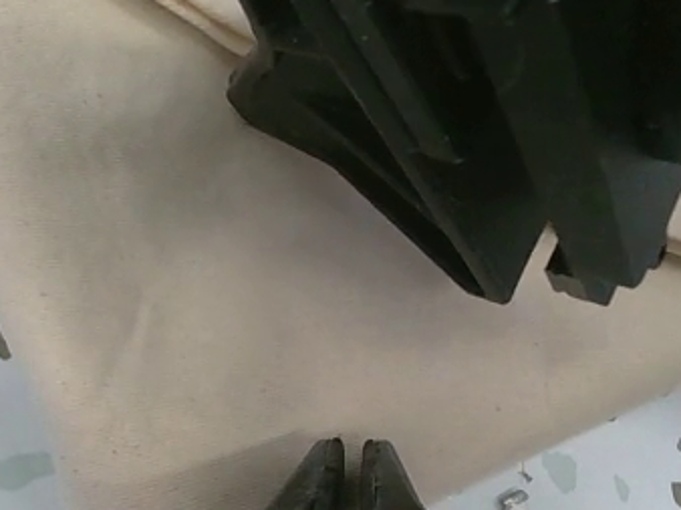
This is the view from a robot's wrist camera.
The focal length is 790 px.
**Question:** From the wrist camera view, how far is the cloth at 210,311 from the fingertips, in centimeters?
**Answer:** About 4.1 cm.

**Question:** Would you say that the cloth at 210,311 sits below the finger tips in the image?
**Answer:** No.

